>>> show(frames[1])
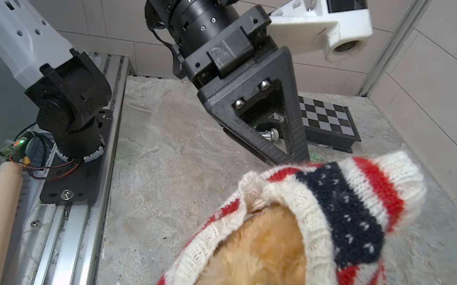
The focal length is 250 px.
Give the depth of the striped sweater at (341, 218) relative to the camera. 10.4cm
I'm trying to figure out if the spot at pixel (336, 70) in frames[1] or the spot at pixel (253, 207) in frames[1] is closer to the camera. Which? The spot at pixel (253, 207) in frames[1]
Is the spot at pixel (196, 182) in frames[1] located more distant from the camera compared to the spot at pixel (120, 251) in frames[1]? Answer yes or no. Yes
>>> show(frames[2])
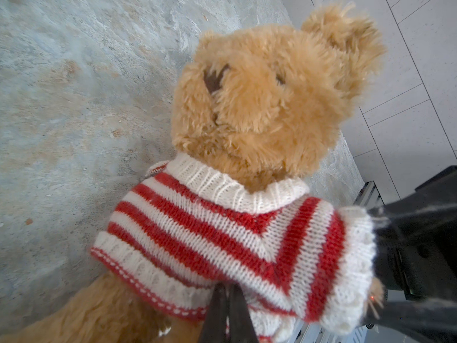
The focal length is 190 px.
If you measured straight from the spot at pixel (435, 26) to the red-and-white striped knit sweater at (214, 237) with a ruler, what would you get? 63.1cm
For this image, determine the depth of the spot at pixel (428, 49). 43.5cm
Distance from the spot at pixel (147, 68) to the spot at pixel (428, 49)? 58.4cm
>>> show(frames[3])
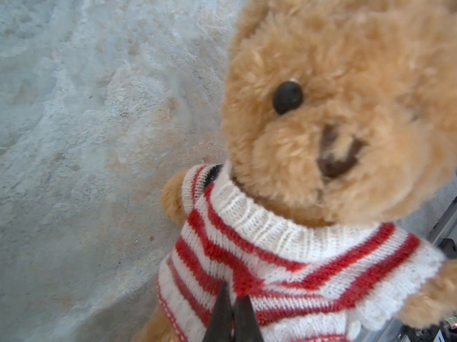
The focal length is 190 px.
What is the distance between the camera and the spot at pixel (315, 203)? 7.3cm
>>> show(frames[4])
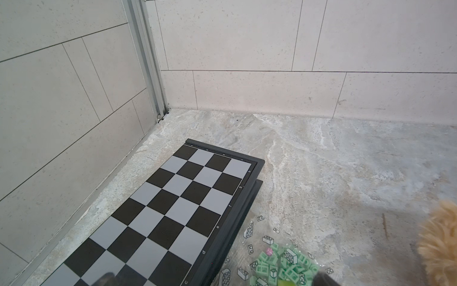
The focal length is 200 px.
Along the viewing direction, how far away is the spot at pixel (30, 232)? 24.8cm
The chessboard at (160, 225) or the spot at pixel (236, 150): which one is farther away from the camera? The spot at pixel (236, 150)
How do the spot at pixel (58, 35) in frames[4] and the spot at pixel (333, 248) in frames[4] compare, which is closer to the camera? The spot at pixel (333, 248) in frames[4]
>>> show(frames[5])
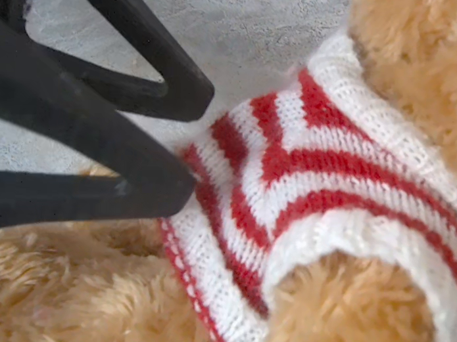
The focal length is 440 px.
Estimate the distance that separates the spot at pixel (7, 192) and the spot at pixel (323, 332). 7.5cm
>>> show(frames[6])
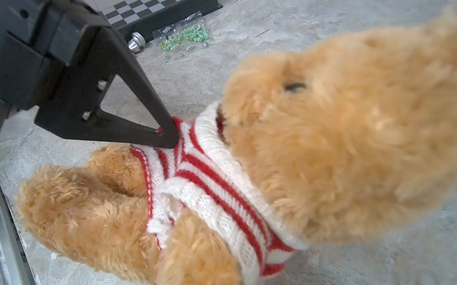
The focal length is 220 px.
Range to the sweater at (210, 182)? 10.2cm
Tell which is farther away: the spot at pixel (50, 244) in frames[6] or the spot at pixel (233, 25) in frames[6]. The spot at pixel (233, 25) in frames[6]
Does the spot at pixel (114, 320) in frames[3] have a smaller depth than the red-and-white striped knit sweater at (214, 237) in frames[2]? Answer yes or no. No
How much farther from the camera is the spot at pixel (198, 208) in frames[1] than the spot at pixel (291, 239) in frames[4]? 18.3cm
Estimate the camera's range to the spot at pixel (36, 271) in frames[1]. 30.2cm
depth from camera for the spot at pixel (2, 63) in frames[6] 8.8cm
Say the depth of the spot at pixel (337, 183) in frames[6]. 8.8cm
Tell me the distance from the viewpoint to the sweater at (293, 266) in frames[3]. 8.1cm
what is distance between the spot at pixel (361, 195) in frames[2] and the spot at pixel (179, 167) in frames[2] 53.7cm
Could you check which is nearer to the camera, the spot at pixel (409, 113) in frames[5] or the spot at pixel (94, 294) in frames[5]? The spot at pixel (409, 113) in frames[5]
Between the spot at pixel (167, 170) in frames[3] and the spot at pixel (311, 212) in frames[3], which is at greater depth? The spot at pixel (167, 170) in frames[3]
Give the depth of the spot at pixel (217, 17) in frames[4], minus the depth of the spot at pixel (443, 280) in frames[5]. 32.7cm
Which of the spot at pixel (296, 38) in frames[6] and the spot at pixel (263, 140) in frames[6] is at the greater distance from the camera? The spot at pixel (296, 38) in frames[6]
